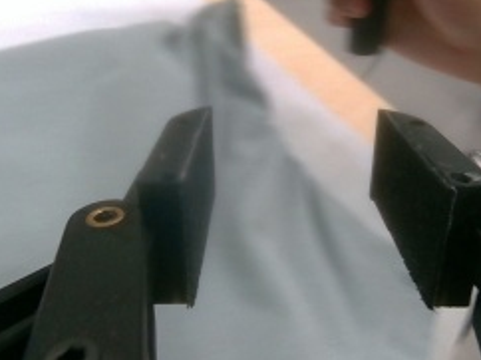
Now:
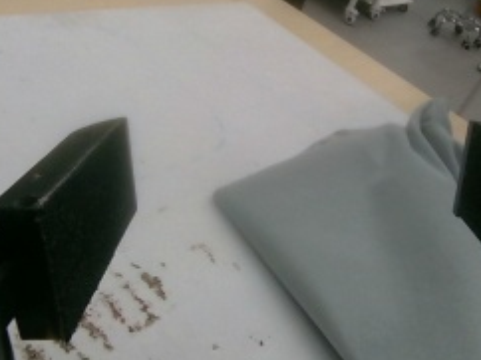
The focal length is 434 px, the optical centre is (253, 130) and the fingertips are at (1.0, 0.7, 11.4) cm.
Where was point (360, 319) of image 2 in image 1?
[2, 240]
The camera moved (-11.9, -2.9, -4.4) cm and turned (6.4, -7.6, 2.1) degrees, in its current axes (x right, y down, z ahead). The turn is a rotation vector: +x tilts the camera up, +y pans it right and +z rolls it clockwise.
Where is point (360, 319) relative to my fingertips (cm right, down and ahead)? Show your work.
Same point in image 1: (2, 240)
Lens distortion: small
Without the rotation = (2, 240) rotated by (-6.4, 7.6, -2.1) degrees = (71, 292)
Disparity in x = 71 - 360 = -289 px
Pixels from centre = 71 - 253 = -182 px
Depth = (focal length × move right - pixels from centre × move ahead) / disparity = (434 × (-11.9) - (-182) × (-4.4)) / (-289) = (-5164.6 - 800.8) / (-289) = -5965.4 / (-289) = 20.6 cm
Right of the camera = (x - centre x) × depth / focal length = (360 - 253) × 20.6 / 434 = 5.1 cm
Down from the camera = (y - centre y) × depth / focal length = (319 - 130) × 20.6 / 434 = 9.0 cm
From the fingertips = (right, down, depth) - fingertips = (5.1, 9.0, 20.6) - (1.0, 0.7, 11.4) = (4.1, 8.3, 9.2) cm
Would closing now pinch that exact spot? no
